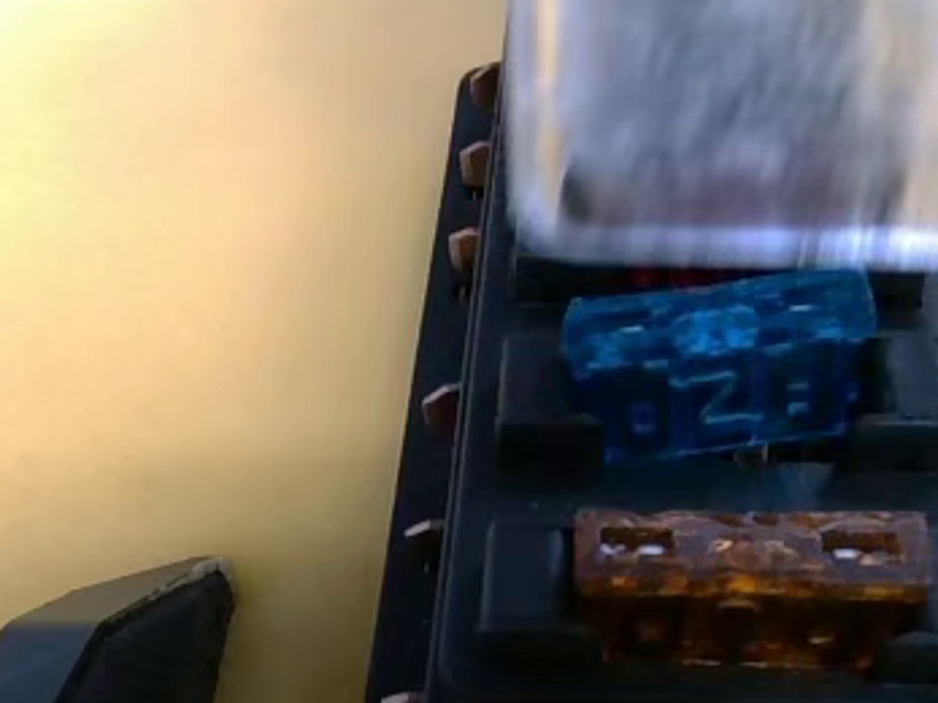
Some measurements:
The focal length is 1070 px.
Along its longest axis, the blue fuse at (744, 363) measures 2.1 cm.
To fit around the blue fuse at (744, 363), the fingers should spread 1.2 cm.
